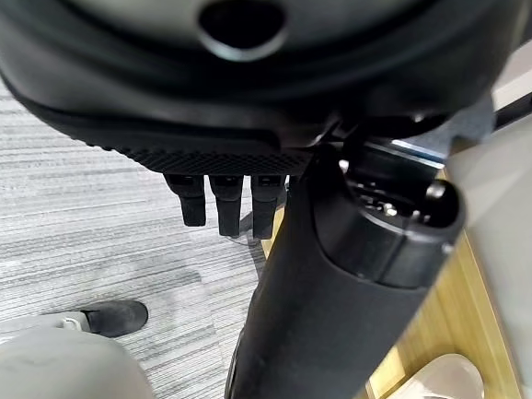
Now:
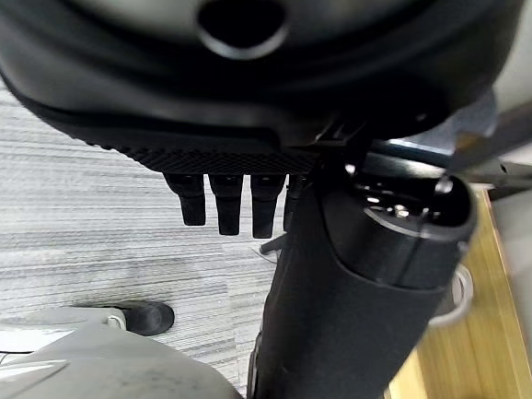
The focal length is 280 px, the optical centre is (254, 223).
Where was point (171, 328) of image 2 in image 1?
[146, 324]
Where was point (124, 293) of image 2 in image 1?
[92, 296]
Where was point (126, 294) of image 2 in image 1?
[94, 297]
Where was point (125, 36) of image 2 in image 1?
on the gripper
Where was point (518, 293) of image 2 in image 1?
[476, 241]
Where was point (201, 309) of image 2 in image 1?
[175, 300]
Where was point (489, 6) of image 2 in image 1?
on the gripper
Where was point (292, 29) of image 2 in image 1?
on the gripper
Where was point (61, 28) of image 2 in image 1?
on the gripper
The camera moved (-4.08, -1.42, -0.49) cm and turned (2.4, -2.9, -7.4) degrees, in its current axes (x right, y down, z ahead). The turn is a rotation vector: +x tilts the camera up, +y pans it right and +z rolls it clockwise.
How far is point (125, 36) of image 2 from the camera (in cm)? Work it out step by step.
In image 1: it moves with the camera, so can't triangulate
Depth by eye ≈ 4.2 cm
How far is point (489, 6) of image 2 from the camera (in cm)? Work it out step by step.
In image 1: it moves with the camera, so can't triangulate
Depth by eye ≈ 3.7 cm
